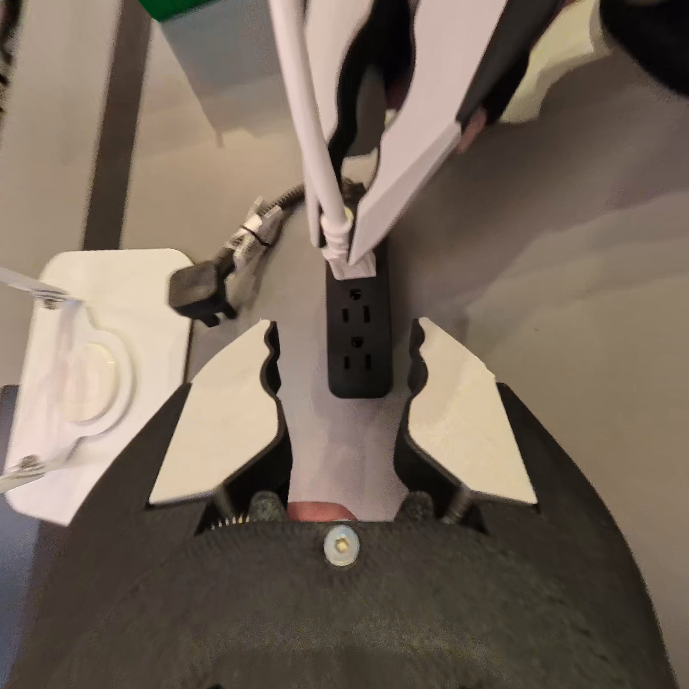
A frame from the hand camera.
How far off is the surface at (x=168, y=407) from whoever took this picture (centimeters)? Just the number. 8.0
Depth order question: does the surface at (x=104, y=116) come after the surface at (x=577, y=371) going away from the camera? Yes.
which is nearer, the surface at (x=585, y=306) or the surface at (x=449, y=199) surface at (x=585, y=306)
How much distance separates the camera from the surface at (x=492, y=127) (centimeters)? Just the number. 19.2
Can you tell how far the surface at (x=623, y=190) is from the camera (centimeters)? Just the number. 17.0
